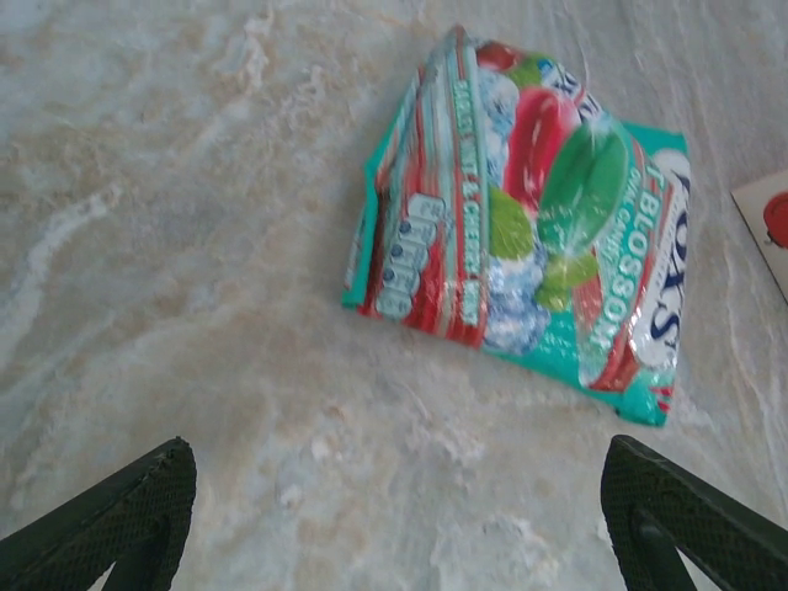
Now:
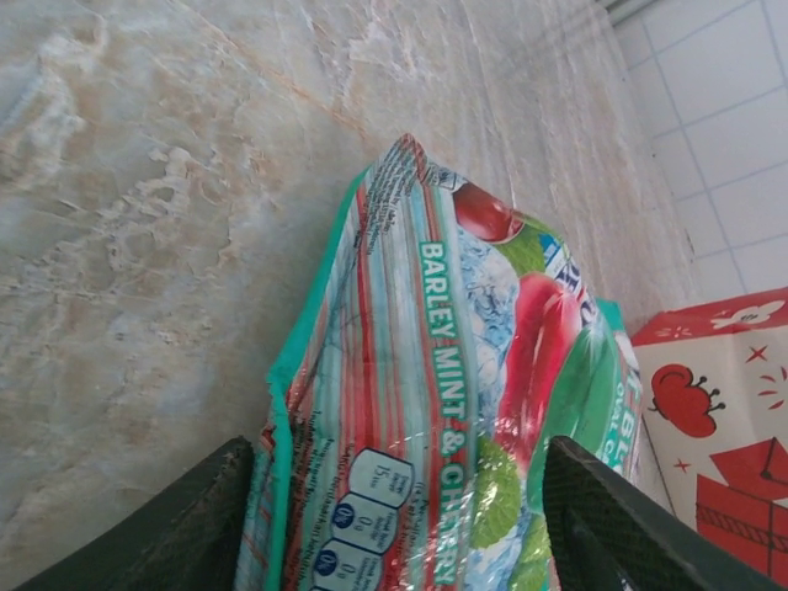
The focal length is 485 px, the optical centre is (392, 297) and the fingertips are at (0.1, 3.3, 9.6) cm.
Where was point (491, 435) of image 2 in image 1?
[500, 186]
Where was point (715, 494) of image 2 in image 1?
out of view
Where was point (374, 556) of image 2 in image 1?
[423, 247]
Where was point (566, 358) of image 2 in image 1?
[565, 142]
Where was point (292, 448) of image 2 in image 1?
[378, 203]
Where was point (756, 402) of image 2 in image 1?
out of view
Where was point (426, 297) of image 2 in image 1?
[456, 113]
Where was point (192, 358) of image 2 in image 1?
[334, 173]
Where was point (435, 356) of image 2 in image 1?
[460, 144]
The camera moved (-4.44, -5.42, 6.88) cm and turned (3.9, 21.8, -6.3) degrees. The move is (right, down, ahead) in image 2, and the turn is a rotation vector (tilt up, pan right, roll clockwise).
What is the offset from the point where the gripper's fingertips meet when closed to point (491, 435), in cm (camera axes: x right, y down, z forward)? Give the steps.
Same point in image 1: (500, 186)
Lens distortion: small
Without the rotation = (500, 186) rotated by (-3.9, -21.8, 6.3) degrees = (323, 224)
Shift in y = 224 - 435 = -211 px
Pixels from centre = 224 - 297 = -73 px
Depth = (focal length × move down - pixels from centre × move ahead) / shift = (485 × (-5.42) - (-73) × 6.88) / (-211) = (-2628.7 - (-502.24)) / (-211) = -2126.46 / (-211) = 10.1 cm
Right of the camera = (x - centre x) × depth / focal length = (491 - 392) × 10.1 / 485 = 2.1 cm
Down from the camera = (y - centre y) × depth / focal length = (435 - 297) × 10.1 / 485 = 2.9 cm
Offset = (right, down, depth) - fingertips = (2.1, 2.9, 10.1) - (0.1, 3.3, 9.6) = (2.0, -0.4, 0.5) cm
Would the fingertips close on that exact spot? maybe
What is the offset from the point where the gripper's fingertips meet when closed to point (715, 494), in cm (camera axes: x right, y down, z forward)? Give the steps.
Same point in image 1: out of view, so can't triangulate
Depth ≈ 24.1 cm
Right of the camera ≈ 16.3 cm
Down from the camera ≈ 9.9 cm
Offset = (right, down, depth) - fingertips = (16.3, 9.9, 24.1) - (0.1, 3.3, 9.6) = (16.2, 6.6, 14.5) cm
Would the fingertips close on that exact spot? no
